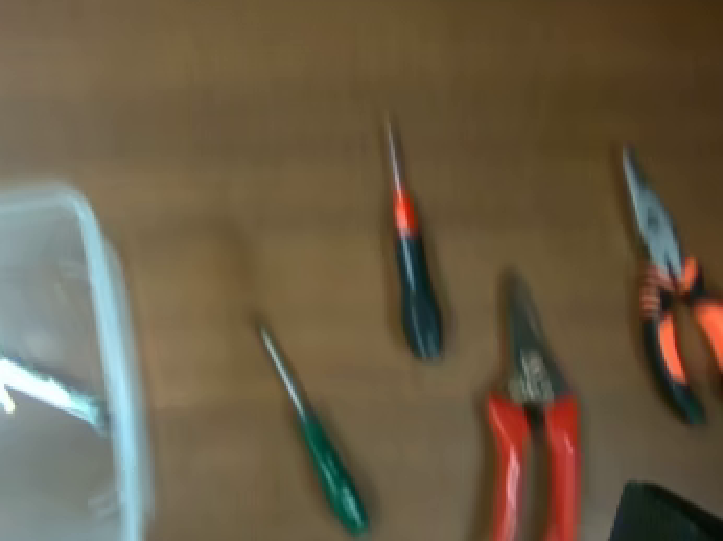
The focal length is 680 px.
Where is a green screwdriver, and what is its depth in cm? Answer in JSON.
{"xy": [337, 483], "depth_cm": 38.2}
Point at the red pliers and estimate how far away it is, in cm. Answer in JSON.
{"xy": [531, 393], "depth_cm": 39.3}
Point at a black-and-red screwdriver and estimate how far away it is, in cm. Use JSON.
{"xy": [421, 314], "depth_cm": 39.2}
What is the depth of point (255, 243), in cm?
41.5
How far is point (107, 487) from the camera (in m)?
0.394
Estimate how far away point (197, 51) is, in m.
0.432
